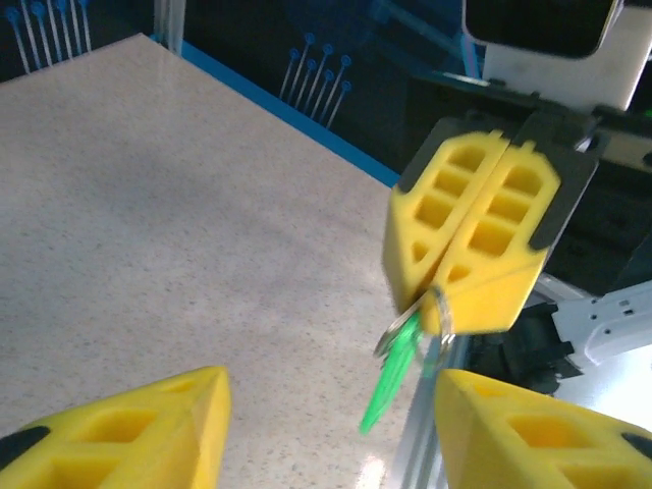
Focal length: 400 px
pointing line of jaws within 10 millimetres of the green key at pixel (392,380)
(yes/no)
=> no
